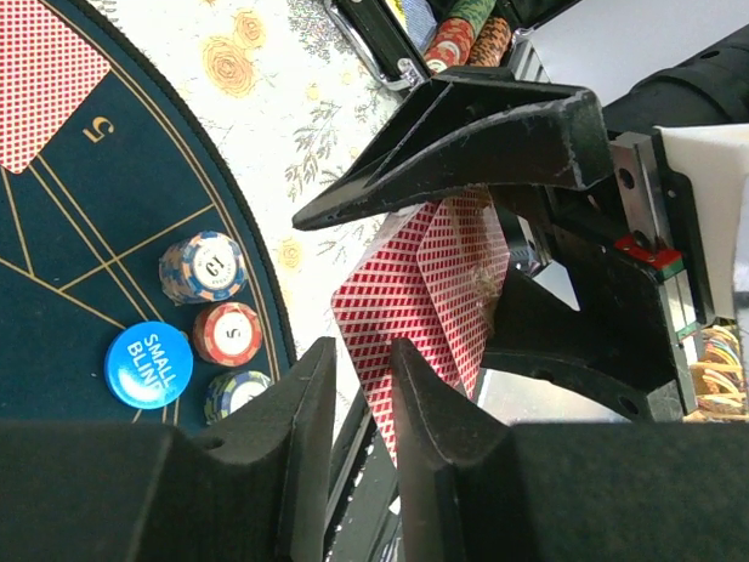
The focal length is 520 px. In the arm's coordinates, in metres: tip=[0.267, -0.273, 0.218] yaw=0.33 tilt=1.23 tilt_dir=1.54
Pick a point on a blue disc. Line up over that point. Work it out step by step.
Blue disc: at (149, 358)
Where the gripper would land: (365, 342)
Error right in the picture ≈ 0.021 m (as if seen from straight overhead; perspective puts the point's pixel left of the landing spot)
Error up in the picture ≈ 0.002 m
Picture right, in the arm's axes = (cos(yaw), sin(yaw)) = (cos(0.33), sin(0.33)) = (0.946, 0.324)
Picture up, in the arm's axes = (-sin(yaw), cos(yaw)) = (-0.324, 0.946)
Move = error right × picture right + error up × picture up = 0.021 × (0.946, 0.324) + 0.002 × (-0.324, 0.946) = (0.019, 0.009) m
Target = tip + move = (0.267, -0.273) + (0.019, 0.009) = (0.286, -0.264) m
Length of the move = √(0.019² + 0.009²) = 0.021 m
Lined up to begin with (within 0.02 m)? 0.021 ≥ 0.02, so no
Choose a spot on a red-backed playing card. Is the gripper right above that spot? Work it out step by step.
Red-backed playing card: at (0, 75)
Where the gripper would land: (365, 342)
Error right in the picture ≈ -0.069 m
Error up in the picture ≈ 0.142 m
Picture right, in the arm's axes = (cos(yaw), sin(yaw)) = (cos(0.33), sin(0.33)) = (0.946, 0.324)
Picture up, in the arm's axes = (-sin(yaw), cos(yaw)) = (-0.324, 0.946)
Move = error right × picture right + error up × picture up = -0.069 × (0.946, 0.324) + 0.142 × (-0.324, 0.946) = (-0.111, 0.112) m
Target = tip + move = (0.267, -0.273) + (-0.111, 0.112) = (0.156, -0.161) m
Length of the move = √((-0.111)² + 0.112²) = 0.158 m
Lined up (within 0.02 m)? 0.158 ≥ 0.02, so no
